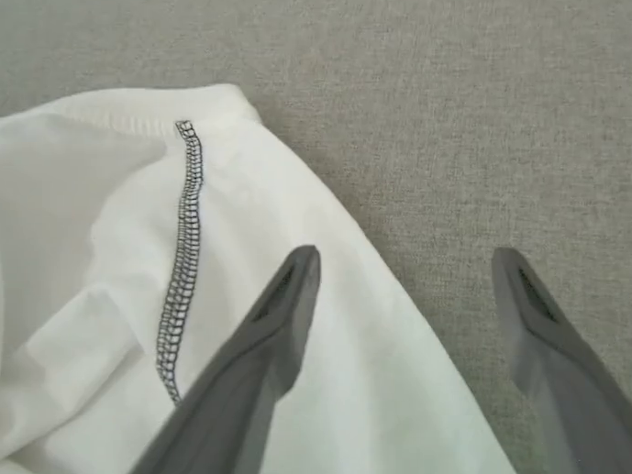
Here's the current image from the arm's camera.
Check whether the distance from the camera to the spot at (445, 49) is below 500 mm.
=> Yes.
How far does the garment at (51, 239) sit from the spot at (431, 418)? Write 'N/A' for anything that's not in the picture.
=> Going straight from the spot at (431, 418) to the garment at (51, 239) covers 164 mm.
